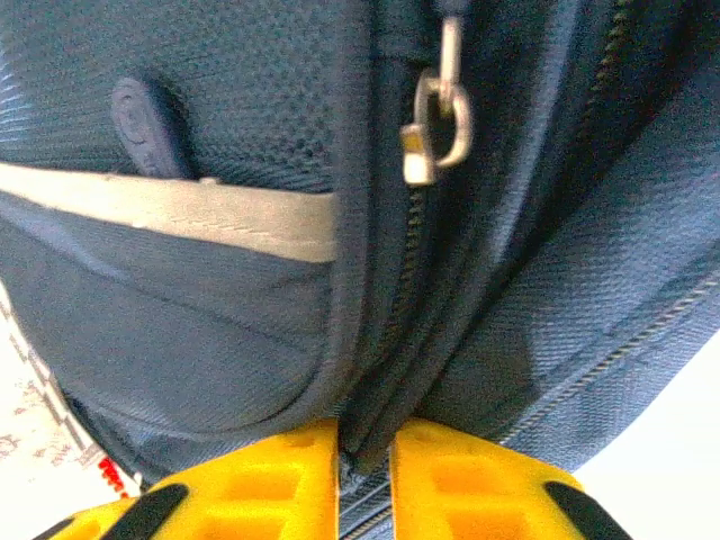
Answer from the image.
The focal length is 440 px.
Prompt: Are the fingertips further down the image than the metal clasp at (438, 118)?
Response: yes

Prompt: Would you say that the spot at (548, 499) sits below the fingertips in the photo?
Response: yes

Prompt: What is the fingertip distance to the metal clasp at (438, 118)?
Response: approx. 7 centimeters

